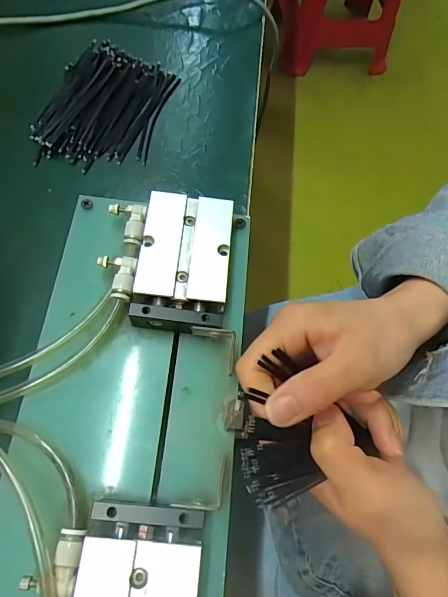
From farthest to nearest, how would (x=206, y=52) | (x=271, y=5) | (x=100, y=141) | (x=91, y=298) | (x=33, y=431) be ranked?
1. (x=271, y=5)
2. (x=206, y=52)
3. (x=100, y=141)
4. (x=91, y=298)
5. (x=33, y=431)

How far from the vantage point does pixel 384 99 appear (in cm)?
165.1

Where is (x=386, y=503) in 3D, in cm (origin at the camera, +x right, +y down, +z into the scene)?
(7.5, 9.5, 18.5)

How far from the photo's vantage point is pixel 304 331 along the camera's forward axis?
21.2 centimetres

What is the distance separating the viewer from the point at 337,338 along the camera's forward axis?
8.32 inches

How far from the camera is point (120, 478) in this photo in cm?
21.0

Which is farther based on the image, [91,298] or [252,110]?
[252,110]

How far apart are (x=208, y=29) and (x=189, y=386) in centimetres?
33.5

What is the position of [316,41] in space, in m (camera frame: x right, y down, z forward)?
(0.315, -0.876, 1.356)

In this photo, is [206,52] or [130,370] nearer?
[130,370]

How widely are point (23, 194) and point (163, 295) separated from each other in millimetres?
150

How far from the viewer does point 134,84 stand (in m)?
0.329

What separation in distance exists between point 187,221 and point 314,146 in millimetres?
1407

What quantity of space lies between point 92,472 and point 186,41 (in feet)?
1.170

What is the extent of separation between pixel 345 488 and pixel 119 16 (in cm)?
40.8

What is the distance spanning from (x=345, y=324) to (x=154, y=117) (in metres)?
0.230

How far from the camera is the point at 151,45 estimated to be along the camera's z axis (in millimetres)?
356

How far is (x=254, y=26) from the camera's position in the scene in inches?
14.91

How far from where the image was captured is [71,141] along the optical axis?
30.2 centimetres

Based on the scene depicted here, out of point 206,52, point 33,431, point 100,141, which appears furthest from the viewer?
point 206,52

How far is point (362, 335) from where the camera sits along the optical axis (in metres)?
0.207

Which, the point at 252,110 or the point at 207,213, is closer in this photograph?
the point at 207,213

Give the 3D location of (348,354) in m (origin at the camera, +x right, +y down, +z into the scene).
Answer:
(0.063, 0.028, 0.201)
